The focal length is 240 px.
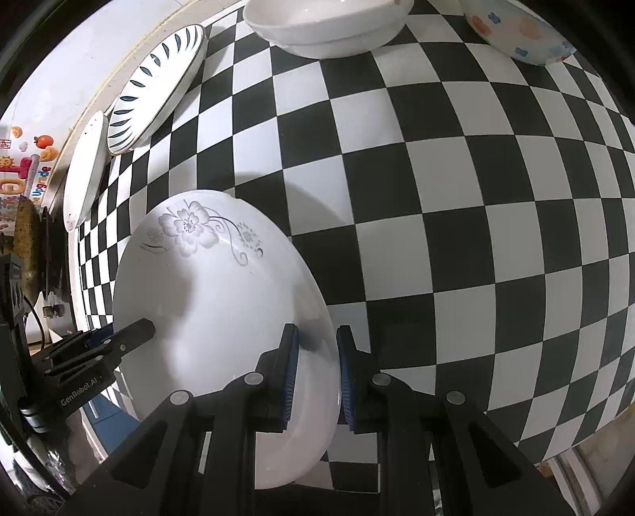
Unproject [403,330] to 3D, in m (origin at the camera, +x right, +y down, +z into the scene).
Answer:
(0.047, 0.033, 0.127)

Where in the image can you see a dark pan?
[27,237]

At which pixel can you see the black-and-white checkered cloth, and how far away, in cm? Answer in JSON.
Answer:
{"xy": [476, 197], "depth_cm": 11.1}

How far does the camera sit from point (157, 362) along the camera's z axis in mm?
170

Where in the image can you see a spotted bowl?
(519,31)

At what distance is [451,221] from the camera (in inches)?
4.58

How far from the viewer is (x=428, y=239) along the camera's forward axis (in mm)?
121

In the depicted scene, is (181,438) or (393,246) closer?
(181,438)

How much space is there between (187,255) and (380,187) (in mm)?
139

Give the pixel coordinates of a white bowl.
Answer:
(326, 24)

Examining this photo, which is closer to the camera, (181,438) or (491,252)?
(181,438)

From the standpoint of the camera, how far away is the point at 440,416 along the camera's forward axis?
0.205 feet

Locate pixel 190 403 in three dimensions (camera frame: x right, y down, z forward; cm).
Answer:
(-4.2, 4.4, 6.4)

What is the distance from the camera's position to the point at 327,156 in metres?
0.14

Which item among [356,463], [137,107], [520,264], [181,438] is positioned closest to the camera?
[181,438]

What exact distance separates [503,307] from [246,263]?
0.15 metres

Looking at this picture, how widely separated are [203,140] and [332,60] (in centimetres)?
11.9

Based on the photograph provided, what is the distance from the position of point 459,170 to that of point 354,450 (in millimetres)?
193

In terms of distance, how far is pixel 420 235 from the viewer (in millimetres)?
122

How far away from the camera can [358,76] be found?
12.6 cm

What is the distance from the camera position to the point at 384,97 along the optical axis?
0.12 meters
